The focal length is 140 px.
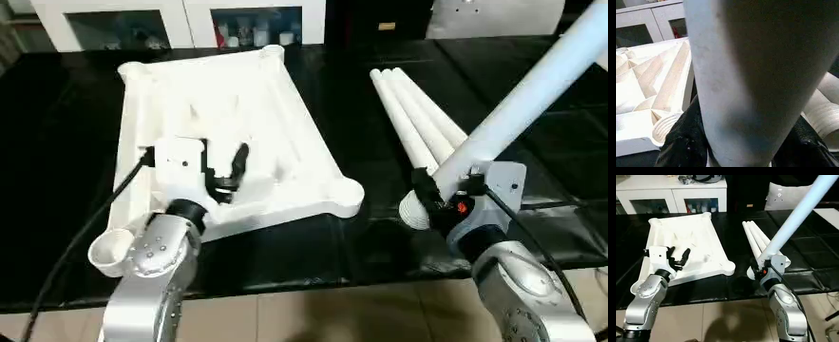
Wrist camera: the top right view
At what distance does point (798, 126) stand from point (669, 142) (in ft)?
0.21

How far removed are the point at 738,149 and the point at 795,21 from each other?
5.9cm

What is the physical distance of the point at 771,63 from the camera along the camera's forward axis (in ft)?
0.14

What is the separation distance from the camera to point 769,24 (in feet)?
0.12

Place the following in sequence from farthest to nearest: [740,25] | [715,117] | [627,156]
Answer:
1. [627,156]
2. [715,117]
3. [740,25]

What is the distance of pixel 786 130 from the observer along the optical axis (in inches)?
2.49

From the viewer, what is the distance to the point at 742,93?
0.05m

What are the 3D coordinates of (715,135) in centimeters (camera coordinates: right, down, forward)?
(-0.5, 2.6, 6.8)

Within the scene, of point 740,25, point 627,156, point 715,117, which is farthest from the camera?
point 627,156

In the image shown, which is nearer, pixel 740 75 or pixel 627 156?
pixel 740 75

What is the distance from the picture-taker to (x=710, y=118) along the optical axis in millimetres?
63

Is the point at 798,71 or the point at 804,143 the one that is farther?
the point at 804,143

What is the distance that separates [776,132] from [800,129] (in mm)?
18

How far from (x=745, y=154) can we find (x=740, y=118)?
0.03 metres

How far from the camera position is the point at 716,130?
0.215ft

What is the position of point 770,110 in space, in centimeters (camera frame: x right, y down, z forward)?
(1.7, 1.0, 5.2)

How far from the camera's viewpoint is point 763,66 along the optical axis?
42 mm

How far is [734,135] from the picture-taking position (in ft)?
0.20

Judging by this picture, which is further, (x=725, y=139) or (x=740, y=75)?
(x=725, y=139)

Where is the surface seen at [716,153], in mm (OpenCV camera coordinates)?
(-5, 40, 78)

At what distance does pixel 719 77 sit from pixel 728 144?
0.04 meters

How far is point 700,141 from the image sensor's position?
7.1 centimetres

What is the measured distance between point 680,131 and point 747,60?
4.8cm
